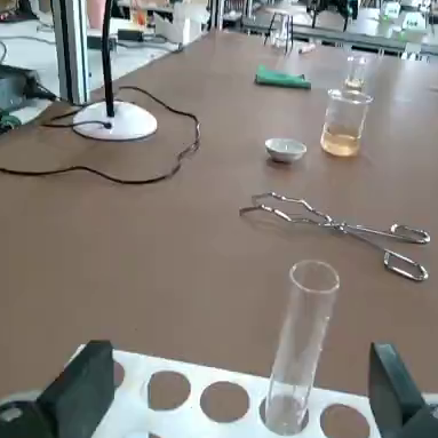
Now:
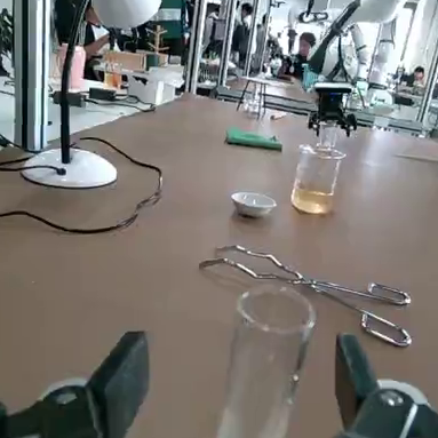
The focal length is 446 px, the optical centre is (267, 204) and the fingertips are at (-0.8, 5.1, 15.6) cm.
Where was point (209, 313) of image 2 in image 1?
[251, 255]
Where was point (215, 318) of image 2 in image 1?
[255, 260]
